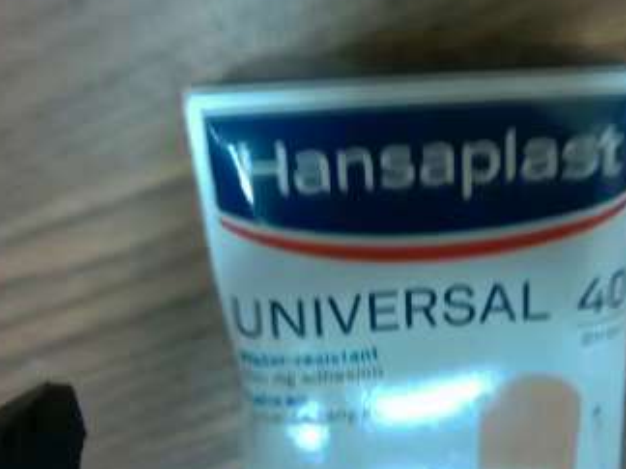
Up-down offset from the TCP line to the white Hansaplast box at [424, 290], per the wrist camera in cm? Positive means up. Answer: 1.1
Left/right offset of the white Hansaplast box at [424, 290] with respect to the end effector in cm? Positive means left. Answer: -0.9
Looking down the gripper's axis, how far ahead of the tips is the white Hansaplast box at [424, 290] in cm? Answer: 1.9
